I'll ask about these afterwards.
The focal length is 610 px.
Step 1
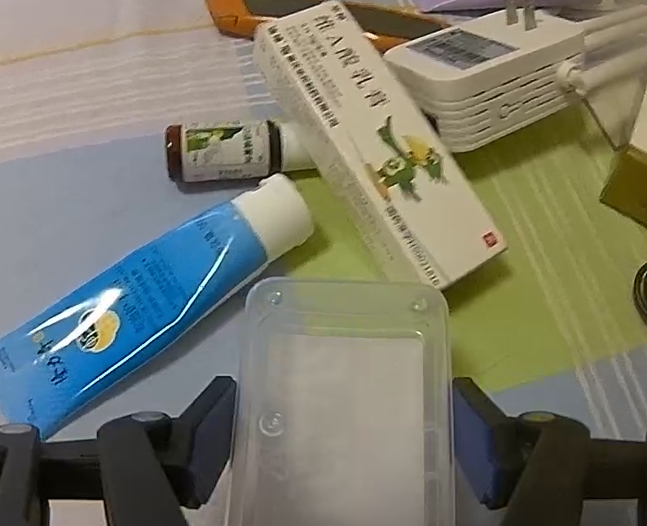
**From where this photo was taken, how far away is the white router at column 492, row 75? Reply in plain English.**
About 231 millimetres from the camera.

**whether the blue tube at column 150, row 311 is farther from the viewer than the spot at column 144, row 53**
no

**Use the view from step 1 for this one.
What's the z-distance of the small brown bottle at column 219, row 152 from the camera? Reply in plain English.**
Roughly 241 millimetres.

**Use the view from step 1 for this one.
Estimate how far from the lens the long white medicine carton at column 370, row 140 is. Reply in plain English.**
Close to 223 millimetres.

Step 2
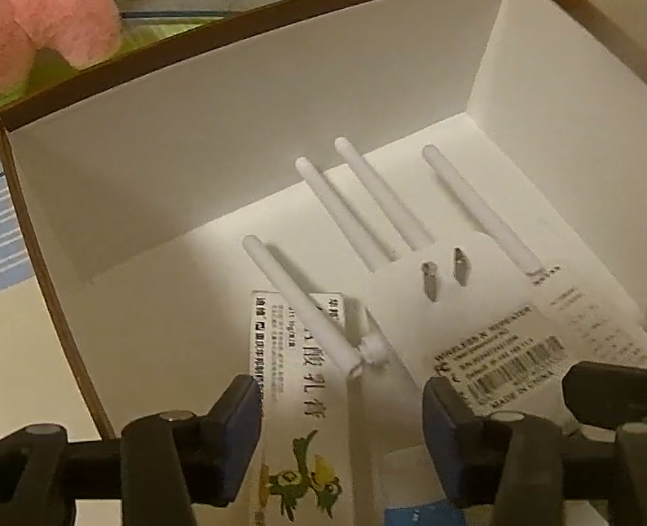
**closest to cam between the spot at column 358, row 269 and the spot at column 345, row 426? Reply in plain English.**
The spot at column 345, row 426 is closer.

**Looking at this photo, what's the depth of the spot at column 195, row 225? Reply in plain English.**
It's about 293 millimetres away.

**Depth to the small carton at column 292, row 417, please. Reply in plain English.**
Close to 226 millimetres.

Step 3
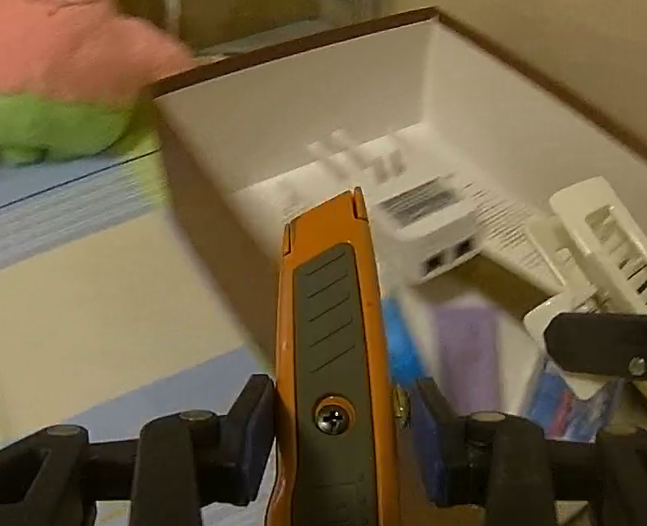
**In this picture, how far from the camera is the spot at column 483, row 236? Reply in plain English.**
Roughly 376 millimetres.

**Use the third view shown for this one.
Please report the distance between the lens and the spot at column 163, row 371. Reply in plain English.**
Looks like 367 millimetres.

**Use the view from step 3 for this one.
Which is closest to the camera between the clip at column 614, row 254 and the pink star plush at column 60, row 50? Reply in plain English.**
The clip is closer to the camera.

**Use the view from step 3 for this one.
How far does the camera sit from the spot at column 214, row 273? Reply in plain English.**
Roughly 396 millimetres.

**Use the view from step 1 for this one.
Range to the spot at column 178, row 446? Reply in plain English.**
That's 106 millimetres.

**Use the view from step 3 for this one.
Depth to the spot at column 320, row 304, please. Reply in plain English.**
Maybe 162 millimetres.

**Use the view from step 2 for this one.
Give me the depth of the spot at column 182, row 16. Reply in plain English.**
About 371 millimetres from the camera.

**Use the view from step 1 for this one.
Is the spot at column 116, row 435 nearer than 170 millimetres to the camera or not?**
yes

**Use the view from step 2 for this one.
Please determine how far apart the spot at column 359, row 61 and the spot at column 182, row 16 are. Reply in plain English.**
170 millimetres

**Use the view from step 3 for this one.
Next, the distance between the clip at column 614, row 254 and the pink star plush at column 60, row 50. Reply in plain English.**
Roughly 412 millimetres.

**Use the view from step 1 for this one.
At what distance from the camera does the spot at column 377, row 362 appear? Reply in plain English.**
148 millimetres or so.

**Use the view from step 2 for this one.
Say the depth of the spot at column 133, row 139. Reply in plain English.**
About 222 millimetres from the camera.

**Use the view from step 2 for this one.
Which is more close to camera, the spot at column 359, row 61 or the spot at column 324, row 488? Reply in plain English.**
The spot at column 324, row 488 is nearer.

